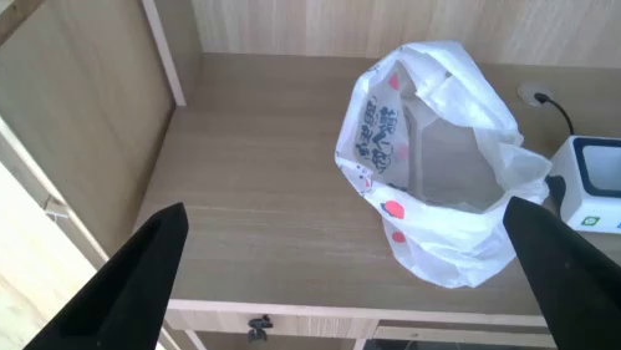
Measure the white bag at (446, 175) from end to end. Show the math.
True span ≈ 27.2 cm
Endpoints: (368, 71), (510, 260)
Span in the image = √((510 − 368)² + (260 − 71)²) = 236 px
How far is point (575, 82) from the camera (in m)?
0.70
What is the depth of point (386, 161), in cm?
56.4
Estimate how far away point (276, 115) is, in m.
0.64
